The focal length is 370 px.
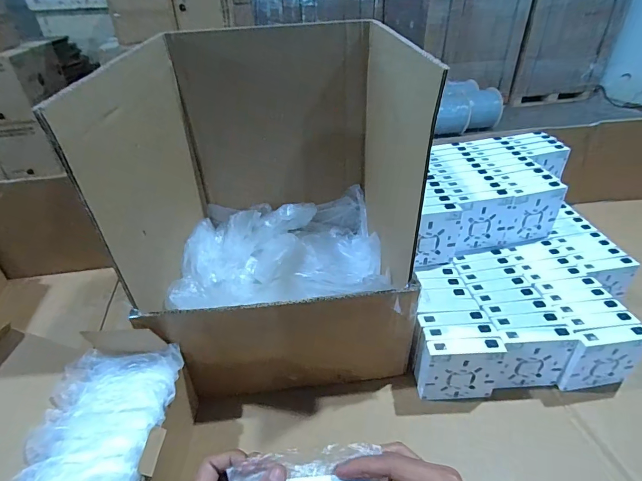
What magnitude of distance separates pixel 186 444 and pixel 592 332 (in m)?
0.484

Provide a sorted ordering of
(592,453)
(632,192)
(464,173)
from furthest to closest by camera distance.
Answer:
(632,192)
(464,173)
(592,453)

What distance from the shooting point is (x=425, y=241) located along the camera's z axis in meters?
0.514

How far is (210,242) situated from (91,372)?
25.7cm

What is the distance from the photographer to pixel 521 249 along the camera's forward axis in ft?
1.845

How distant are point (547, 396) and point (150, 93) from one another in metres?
0.607

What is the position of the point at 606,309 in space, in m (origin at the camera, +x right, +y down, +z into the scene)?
(0.350, 0.085, 0.457)

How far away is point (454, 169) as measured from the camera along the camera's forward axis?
0.589 m

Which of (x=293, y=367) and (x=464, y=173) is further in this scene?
(x=464, y=173)

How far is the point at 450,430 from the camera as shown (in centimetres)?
42.3

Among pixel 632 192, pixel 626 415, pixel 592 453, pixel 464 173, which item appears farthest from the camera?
pixel 632 192

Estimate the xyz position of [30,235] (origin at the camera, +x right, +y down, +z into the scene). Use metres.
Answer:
(-0.473, -0.008, 0.608)

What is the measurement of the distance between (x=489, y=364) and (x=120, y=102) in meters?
0.486

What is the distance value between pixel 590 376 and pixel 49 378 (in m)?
0.600

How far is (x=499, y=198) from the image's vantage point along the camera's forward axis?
0.523m

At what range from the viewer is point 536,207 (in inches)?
21.35

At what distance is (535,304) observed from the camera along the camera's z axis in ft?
1.542

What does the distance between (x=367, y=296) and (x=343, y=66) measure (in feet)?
1.130

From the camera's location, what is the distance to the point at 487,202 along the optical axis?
0.520 metres

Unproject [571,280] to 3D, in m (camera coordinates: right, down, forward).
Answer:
(0.337, 0.054, 0.501)

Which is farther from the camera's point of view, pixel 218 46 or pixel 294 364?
pixel 218 46

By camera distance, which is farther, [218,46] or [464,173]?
[464,173]

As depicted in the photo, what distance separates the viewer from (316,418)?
17.39 inches
